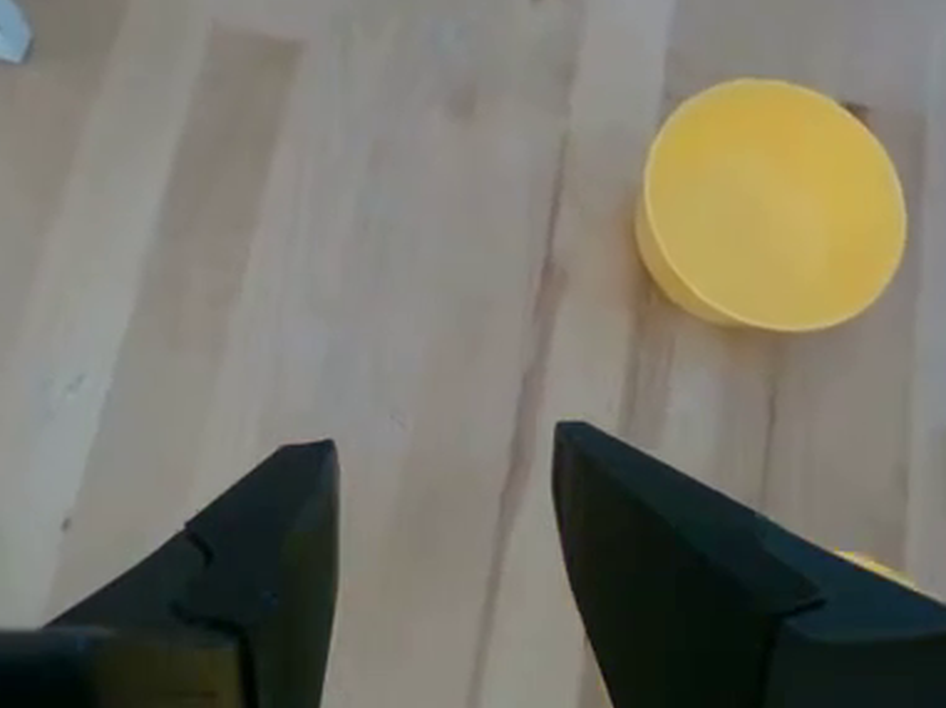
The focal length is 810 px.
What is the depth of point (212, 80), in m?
0.407
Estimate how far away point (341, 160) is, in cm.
40.0
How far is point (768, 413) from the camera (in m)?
0.379
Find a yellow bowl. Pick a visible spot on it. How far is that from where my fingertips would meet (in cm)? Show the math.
Where the fingertips would meet: at (439, 451), depth ≈ 11.0 cm
Yellow bowl: at (768, 219), depth ≈ 39.7 cm
Forward = object depth - fingertip depth = 39.7 - 11.0 = 28.7 cm
Right of the fingertips ≈ 19.1 cm
Down from the fingertips ≈ -6.4 cm
Total distance = sqrt(forward^2 + right^2 + down^2) = sqrt(28.7^2 + 19.1^2 + (-6.4)^2) = 35.1 cm
